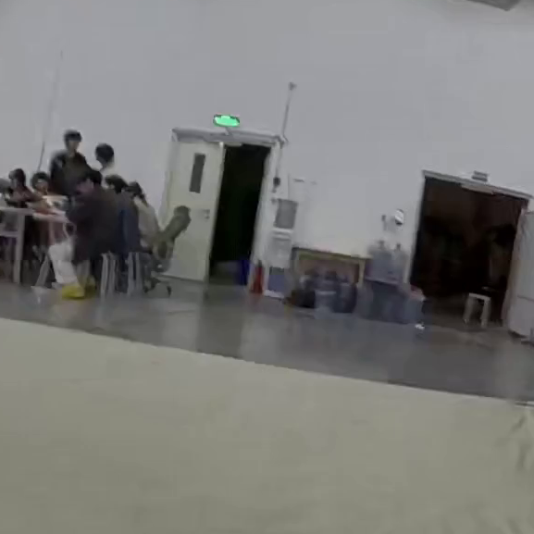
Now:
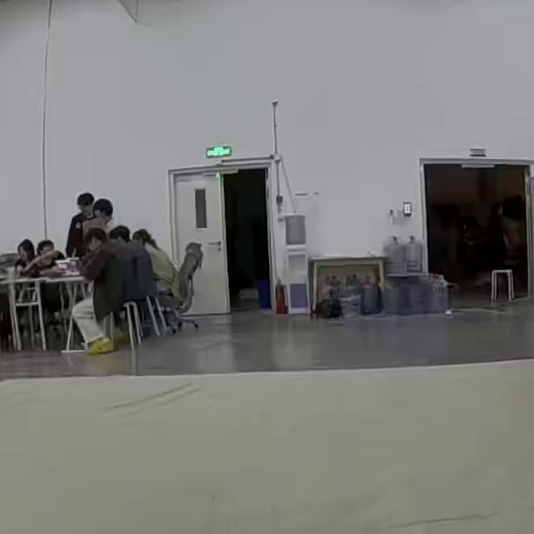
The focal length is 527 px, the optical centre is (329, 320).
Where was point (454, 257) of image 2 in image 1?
[436, 273]
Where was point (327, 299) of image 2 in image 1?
[303, 288]
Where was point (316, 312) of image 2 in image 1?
[289, 299]
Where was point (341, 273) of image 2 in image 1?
[322, 266]
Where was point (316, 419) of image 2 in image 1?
[264, 418]
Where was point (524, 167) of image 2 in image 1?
[522, 201]
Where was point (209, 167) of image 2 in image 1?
[214, 135]
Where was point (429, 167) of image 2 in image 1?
[430, 180]
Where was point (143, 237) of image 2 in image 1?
[135, 190]
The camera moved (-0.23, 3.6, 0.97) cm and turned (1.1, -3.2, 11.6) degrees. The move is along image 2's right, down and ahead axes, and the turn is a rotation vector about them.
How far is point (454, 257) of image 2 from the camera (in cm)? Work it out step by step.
Match in image 1: (436, 273)
Lens distortion: small
Corrected for the turn = (436, 273) rotated by (-1.1, 3.2, -11.6) degrees = (456, 259)
Disparity in x = 456 - 454 = 2 px, too small to triangulate
Estimated depth ≈ 784.4 cm
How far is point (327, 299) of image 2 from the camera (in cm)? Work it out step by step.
Match in image 1: (303, 288)
Lens distortion: small
Corrected for the turn = (303, 288) rotated by (-1.1, 3.2, -11.6) degrees = (327, 301)
Disparity in y = 301 - 299 = 2 px, too small to triangulate
Estimated depth ≈ 667.5 cm
